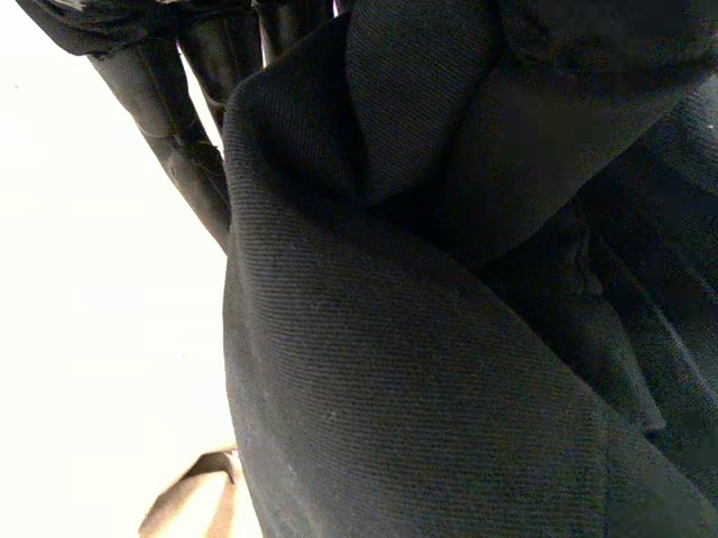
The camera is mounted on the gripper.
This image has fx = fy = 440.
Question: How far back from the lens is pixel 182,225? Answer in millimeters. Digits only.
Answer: 613

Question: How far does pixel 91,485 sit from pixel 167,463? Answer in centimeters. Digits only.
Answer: 6.3

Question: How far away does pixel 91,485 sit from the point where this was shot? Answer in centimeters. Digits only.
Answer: 31.3

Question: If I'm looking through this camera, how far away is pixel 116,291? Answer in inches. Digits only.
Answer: 23.3

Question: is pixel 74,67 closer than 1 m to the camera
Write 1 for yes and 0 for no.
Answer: 1

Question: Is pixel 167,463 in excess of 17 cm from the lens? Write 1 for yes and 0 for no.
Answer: 1

